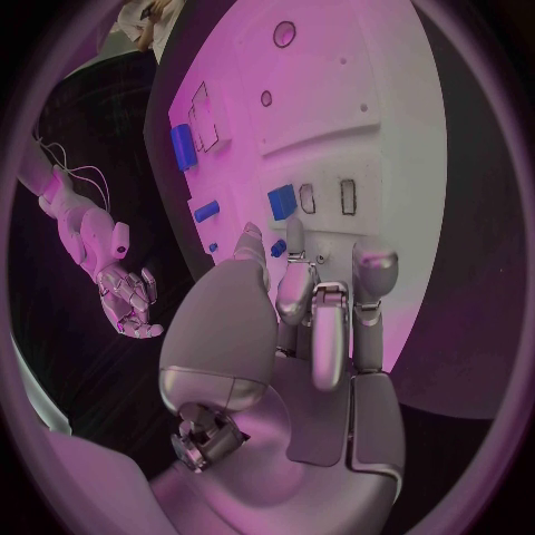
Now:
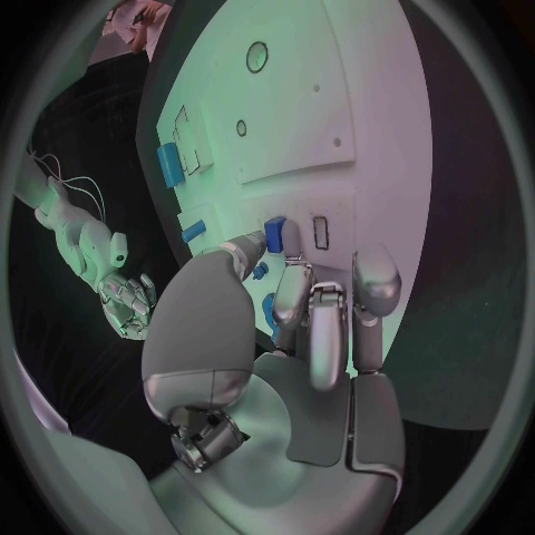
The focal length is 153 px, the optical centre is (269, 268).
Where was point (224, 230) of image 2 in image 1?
[239, 208]
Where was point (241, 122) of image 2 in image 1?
[266, 92]
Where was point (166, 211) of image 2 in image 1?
[174, 201]
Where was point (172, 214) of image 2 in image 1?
[181, 202]
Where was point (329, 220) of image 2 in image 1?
[357, 182]
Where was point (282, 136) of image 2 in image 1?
[309, 103]
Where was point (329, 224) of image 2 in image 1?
[357, 187]
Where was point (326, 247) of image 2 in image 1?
[353, 213]
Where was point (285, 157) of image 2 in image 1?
[313, 123]
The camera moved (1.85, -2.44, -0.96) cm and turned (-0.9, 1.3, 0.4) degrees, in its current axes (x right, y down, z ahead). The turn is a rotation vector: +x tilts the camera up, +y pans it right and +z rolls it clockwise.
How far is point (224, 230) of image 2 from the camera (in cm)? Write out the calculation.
Match in image 1: (239, 208)
Lens distortion: too large to triangulate
Depth: about 21.2 cm
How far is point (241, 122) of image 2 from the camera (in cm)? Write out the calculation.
Match in image 1: (266, 92)
Lens distortion: too large to triangulate
Depth: about 11.0 cm
